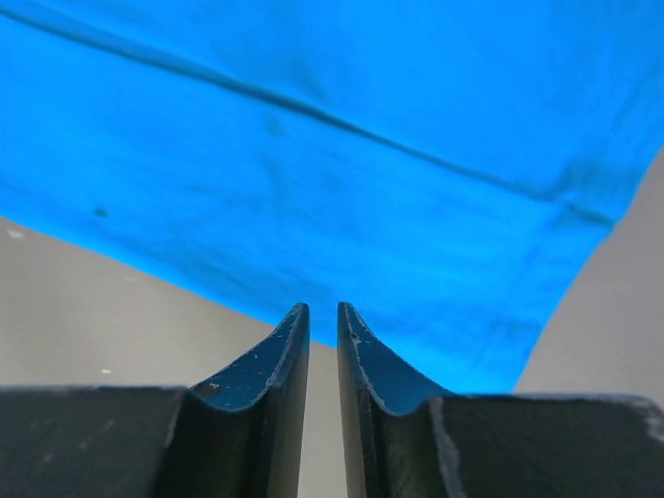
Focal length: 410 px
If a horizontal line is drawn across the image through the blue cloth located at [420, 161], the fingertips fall below it.
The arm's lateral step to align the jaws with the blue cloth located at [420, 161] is 47 millimeters to the right.
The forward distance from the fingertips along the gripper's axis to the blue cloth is 79 millimeters.
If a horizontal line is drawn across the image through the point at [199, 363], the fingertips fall above it.
